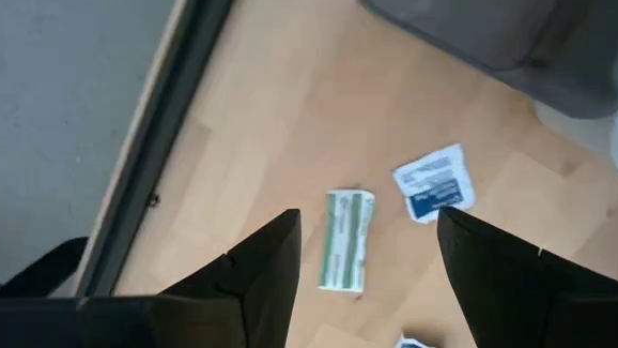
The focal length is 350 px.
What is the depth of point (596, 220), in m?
0.255
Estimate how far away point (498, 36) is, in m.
0.211
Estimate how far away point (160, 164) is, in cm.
22.9
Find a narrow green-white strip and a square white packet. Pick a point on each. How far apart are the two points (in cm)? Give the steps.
Narrow green-white strip: at (345, 240), depth ≈ 25.8 cm
Square white packet: at (434, 181), depth ≈ 24.3 cm
Difference in the image plane ≈ 7.6 cm
Depth difference = 25.8 - 24.3 = 1.5 cm
Straight-line distance = √(difference in the image plane² + depth difference²) = √(7.6² + 1.5²) = 7.7 cm
